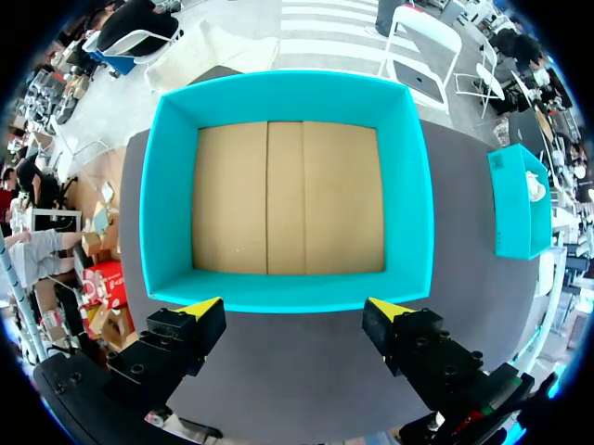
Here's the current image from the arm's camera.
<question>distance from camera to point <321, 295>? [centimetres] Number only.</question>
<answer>23.6</answer>
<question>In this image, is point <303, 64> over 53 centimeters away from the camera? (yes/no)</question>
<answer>yes</answer>
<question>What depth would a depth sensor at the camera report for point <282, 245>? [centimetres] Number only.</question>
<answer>33.1</answer>
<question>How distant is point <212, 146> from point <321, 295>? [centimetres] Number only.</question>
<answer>32.3</answer>
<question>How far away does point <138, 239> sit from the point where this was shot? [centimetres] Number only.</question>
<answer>33.7</answer>
